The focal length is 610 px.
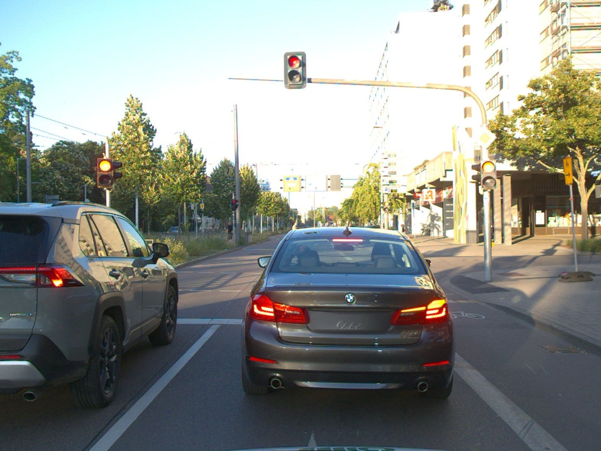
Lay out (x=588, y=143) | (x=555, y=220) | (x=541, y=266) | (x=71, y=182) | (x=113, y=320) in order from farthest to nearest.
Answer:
(x=71, y=182)
(x=555, y=220)
(x=588, y=143)
(x=541, y=266)
(x=113, y=320)

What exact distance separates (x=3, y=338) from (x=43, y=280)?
452 mm

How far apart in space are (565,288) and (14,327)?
39.8 feet

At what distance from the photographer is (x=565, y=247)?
1267 inches

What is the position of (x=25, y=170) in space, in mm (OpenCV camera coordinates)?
(-31525, -6061, 70283)

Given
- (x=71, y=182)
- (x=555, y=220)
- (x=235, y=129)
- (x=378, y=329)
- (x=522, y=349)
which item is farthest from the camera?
(x=71, y=182)

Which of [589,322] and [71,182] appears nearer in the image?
[589,322]

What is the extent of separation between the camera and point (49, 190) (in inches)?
2826

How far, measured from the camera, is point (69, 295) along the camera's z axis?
174 inches

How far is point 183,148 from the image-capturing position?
34.4m

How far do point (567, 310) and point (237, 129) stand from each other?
122 ft

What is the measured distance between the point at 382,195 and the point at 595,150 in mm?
15173

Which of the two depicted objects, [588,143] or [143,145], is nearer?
[143,145]

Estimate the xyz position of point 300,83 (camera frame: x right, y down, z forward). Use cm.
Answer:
(0, -367, 1648)

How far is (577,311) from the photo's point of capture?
9796 millimetres

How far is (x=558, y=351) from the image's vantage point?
7.57 meters

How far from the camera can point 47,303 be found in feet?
14.1

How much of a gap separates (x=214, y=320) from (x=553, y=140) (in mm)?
27428

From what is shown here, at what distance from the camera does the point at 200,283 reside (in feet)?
51.0

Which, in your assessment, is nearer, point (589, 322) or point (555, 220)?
point (589, 322)

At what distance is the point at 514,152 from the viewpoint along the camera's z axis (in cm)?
3425

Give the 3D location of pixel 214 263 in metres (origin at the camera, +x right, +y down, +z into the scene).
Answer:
(-3.26, 1.38, 23.07)

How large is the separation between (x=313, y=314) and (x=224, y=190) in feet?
156
